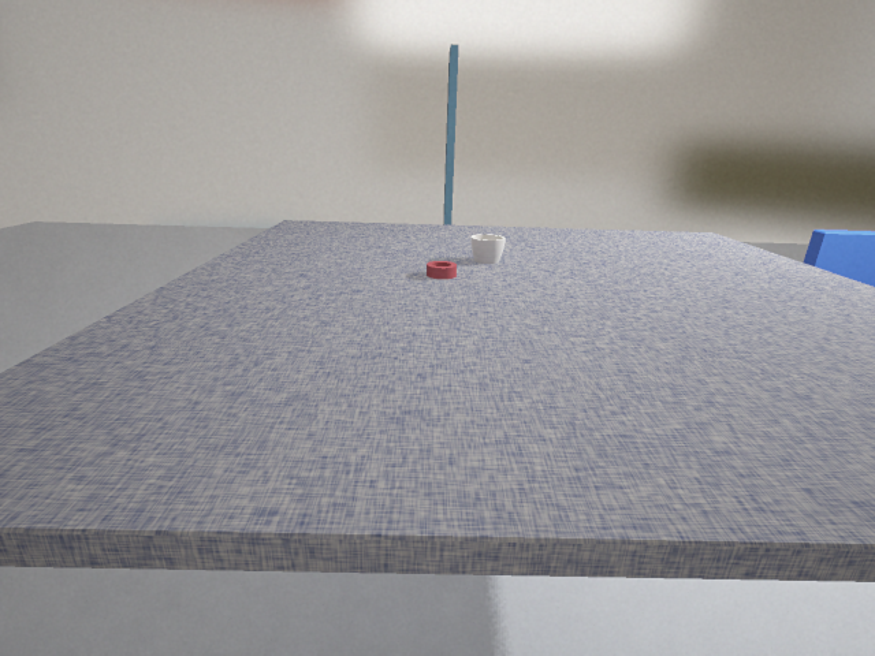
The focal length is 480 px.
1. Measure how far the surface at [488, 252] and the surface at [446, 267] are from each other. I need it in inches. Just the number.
5
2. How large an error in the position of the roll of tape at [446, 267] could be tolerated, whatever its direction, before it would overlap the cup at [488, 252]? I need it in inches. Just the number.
3
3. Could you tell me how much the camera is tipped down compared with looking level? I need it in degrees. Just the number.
21
